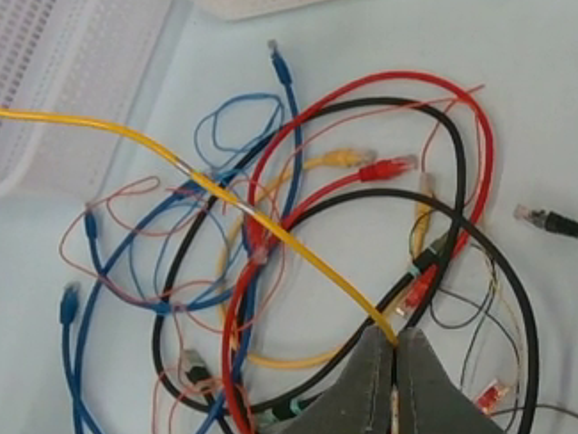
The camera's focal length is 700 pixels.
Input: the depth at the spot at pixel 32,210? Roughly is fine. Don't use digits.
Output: thirty-one inches
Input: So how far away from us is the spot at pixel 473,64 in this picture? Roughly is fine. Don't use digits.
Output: twenty inches
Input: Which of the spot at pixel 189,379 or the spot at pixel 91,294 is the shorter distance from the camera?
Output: the spot at pixel 189,379
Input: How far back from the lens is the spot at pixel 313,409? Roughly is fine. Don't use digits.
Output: four inches
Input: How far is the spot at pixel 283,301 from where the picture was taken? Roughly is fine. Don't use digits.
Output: twenty-one inches
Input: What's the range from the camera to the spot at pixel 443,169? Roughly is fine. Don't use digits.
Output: twenty inches
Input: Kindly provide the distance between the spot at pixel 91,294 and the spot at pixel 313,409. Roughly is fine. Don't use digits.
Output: twenty-four inches
